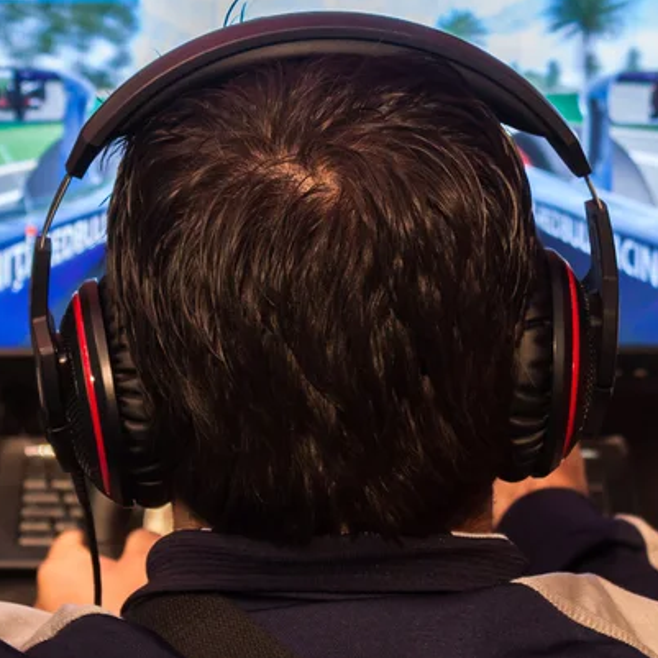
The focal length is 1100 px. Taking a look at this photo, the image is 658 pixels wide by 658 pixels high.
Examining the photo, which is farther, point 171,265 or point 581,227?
point 581,227

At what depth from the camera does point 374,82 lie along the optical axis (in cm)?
53

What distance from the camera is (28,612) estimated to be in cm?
62

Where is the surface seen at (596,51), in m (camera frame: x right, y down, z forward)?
(0.25, -0.26, 1.01)

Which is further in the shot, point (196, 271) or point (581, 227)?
point (581, 227)

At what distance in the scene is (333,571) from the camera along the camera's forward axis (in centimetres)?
55

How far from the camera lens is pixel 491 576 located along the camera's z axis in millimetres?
563

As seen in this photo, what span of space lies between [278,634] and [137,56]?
634 millimetres

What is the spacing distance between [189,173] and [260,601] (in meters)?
0.21

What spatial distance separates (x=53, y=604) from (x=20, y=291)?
321mm

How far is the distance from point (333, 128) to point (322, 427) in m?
0.14

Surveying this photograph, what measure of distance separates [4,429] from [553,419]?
784 millimetres

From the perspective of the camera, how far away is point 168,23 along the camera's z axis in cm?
99

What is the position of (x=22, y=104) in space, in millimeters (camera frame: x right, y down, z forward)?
(-281, -206, 1000)

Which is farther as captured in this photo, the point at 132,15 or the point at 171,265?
the point at 132,15

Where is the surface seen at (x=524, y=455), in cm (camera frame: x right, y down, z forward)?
(10, 7, 60)

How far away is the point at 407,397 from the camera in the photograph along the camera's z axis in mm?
540

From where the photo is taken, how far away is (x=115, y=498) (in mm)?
598

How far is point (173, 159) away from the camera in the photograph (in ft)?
1.73

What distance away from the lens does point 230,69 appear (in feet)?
1.73

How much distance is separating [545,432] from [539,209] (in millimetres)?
465
